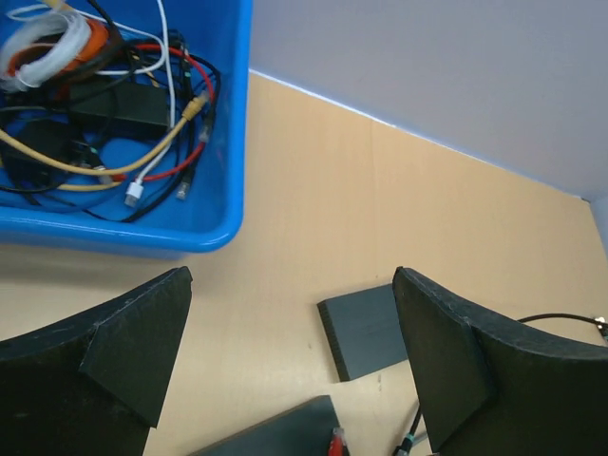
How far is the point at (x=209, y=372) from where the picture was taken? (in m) Approximately 0.394 m.
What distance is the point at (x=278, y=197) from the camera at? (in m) Approximately 0.520 m.
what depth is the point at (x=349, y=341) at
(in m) Approximately 0.448 m.
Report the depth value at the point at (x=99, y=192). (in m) Approximately 0.421 m.
